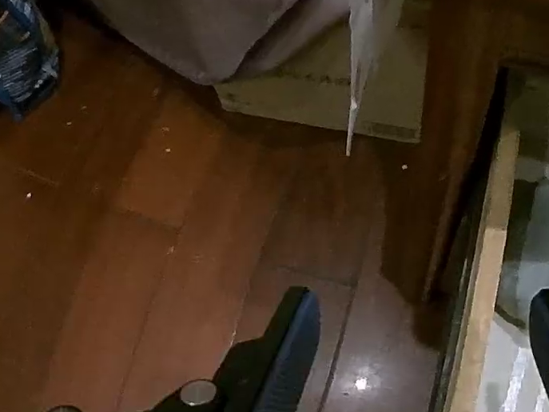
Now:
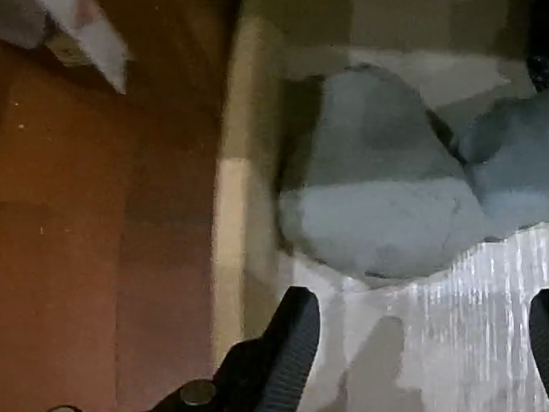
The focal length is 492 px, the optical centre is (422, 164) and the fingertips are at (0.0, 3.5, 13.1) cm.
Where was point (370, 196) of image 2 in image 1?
out of view
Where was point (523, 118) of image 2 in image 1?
out of view
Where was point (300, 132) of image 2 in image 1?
[517, 220]
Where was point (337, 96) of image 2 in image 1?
[543, 199]
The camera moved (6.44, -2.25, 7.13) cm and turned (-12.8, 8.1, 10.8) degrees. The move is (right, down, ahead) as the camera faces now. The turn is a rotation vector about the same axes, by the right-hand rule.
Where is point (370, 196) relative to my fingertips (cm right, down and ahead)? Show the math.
Match in image 1: out of view, so can't triangulate
Depth by eye ≈ 17.9 cm
Right of the camera = (x - centre x) * depth / focal length = (370 - 422) * 17.9 / 492 = -1.9 cm
Down from the camera = (y - centre y) * depth / focal length = (196 - 164) * 17.9 / 492 = 1.2 cm
Offset = (right, down, depth) - fingertips = (-1.9, 1.2, 17.9) - (0.0, 3.5, 13.1) = (-1.9, -2.3, 4.8) cm
If I closed now, would that point be between the fingertips? no
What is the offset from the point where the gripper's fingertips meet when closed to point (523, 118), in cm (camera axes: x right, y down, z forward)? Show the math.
Match in image 1: out of view, so can't triangulate
Depth by eye ≈ 19.6 cm
Right of the camera = (x - centre x) * depth / focal length = (523 - 422) * 19.6 / 492 = 4.0 cm
Down from the camera = (y - centre y) * depth / focal length = (118 - 164) * 19.6 / 492 = -1.8 cm
Offset = (right, down, depth) - fingertips = (4.0, -1.8, 19.6) - (0.0, 3.5, 13.1) = (4.0, -5.3, 6.5) cm
If I closed now, would that point be between the fingertips? no
